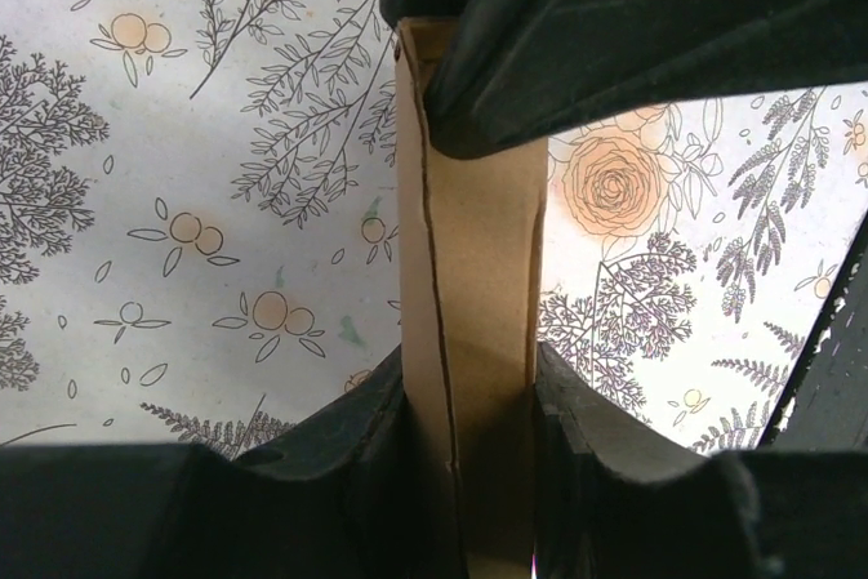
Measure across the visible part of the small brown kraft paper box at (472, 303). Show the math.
True span ≈ 2.5 cm
Edges: (401, 303), (537, 303)
Apparent span = 537 - 401 = 136 px
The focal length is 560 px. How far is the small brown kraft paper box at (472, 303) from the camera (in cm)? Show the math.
Distance = focal length * true span / apparent span = 560 * 2.5 / 136 = 10.3 cm
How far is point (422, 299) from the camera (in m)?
0.099
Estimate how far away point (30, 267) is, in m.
0.166
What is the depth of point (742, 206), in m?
0.218
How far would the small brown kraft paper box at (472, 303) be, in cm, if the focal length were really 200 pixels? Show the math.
Distance = focal length * true span / apparent span = 200 * 2.5 / 136 = 3.7 cm
